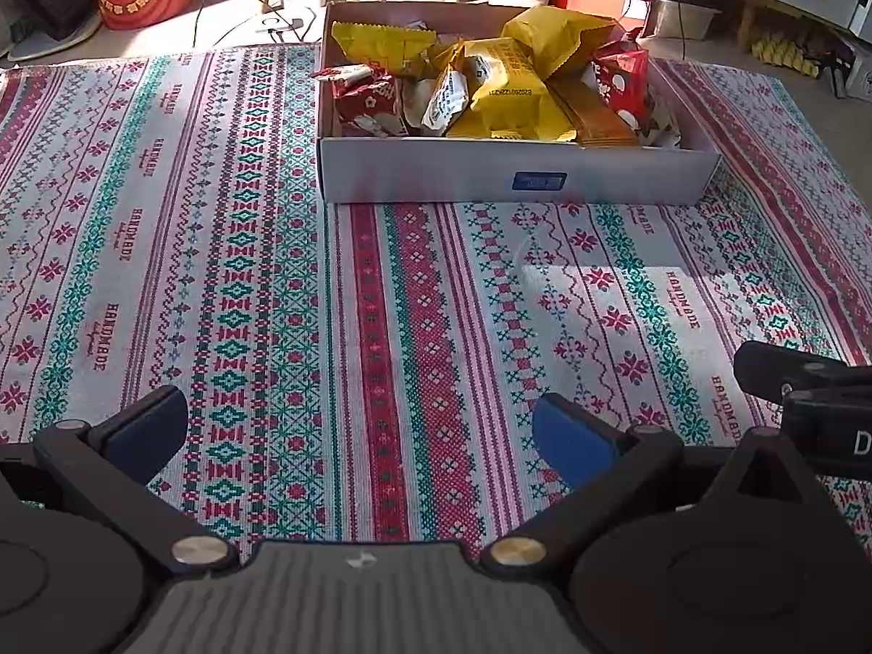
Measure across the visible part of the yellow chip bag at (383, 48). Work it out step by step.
Real size: about 5.4 cm
Edge pixels: (338, 44), (423, 53)
Size in pixels = sqrt((423 - 338)^2 + (53 - 44)^2) = 85 px
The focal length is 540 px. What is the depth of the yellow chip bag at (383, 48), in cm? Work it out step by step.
Depth = focal length * real size / size in pixels = 540 * 5.4 / 85 = 34.3 cm
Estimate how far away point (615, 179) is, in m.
0.293
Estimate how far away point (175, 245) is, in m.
0.292
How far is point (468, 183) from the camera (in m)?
0.296
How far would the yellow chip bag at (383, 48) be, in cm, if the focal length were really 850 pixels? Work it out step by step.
Depth = focal length * real size / size in pixels = 850 * 5.4 / 85 = 54.0 cm
